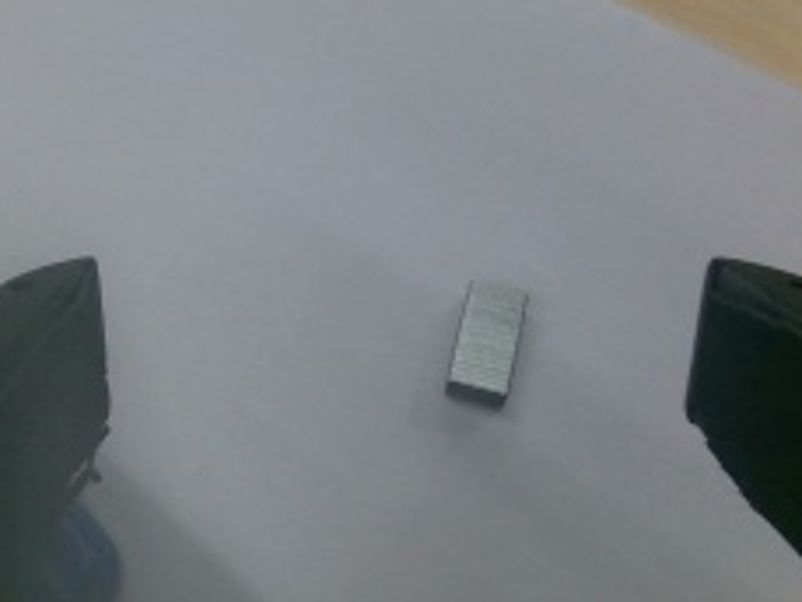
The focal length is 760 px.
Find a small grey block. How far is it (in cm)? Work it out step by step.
Pixel: (481, 372)
Edges: (475, 402), (500, 289)
Apparent span = sqrt((500 - 475)**2 + (402 - 289)**2) = 116 px
True span ~ 2.5 cm
Depth = focal length * true span / apparent span = 760 * 2.5 / 116 = 16.4 cm
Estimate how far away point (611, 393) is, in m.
0.16
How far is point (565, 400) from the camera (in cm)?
15.8
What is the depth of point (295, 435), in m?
0.16
